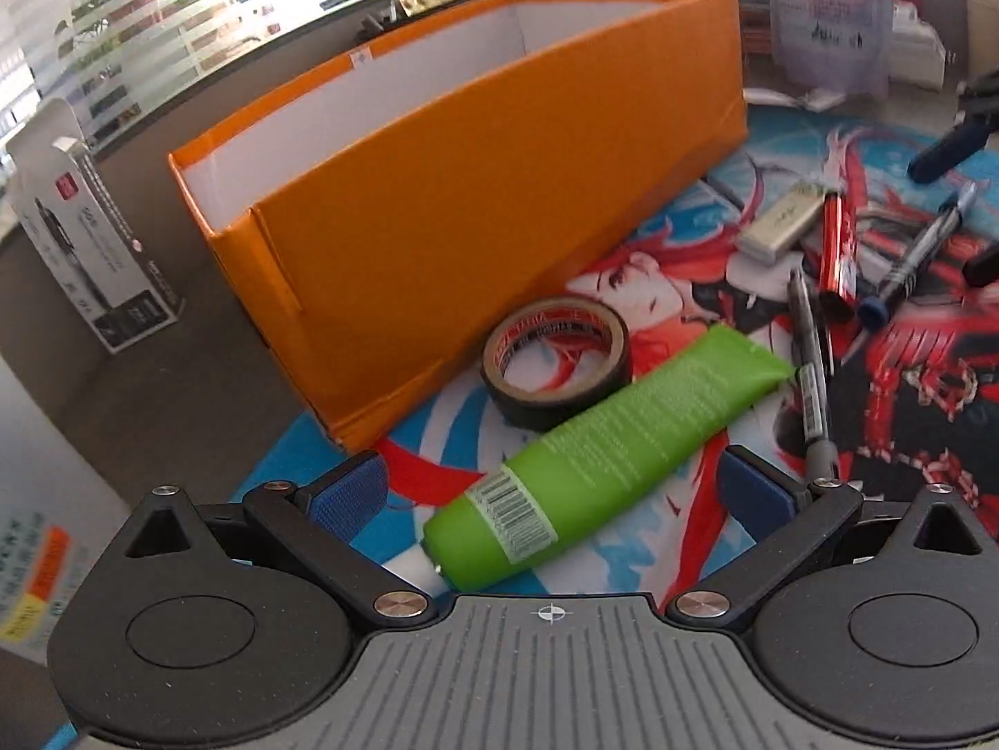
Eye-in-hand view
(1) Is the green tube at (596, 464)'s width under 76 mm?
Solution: Yes
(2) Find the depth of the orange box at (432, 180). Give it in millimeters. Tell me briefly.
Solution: From where the picture was taken, the orange box at (432, 180) is about 155 mm away.
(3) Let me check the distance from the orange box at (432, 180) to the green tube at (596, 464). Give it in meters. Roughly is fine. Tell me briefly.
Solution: The orange box at (432, 180) and the green tube at (596, 464) are 0.10 m apart.
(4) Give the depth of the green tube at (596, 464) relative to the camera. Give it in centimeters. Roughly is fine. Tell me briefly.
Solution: The camera is separated from the green tube at (596, 464) by 15 cm.
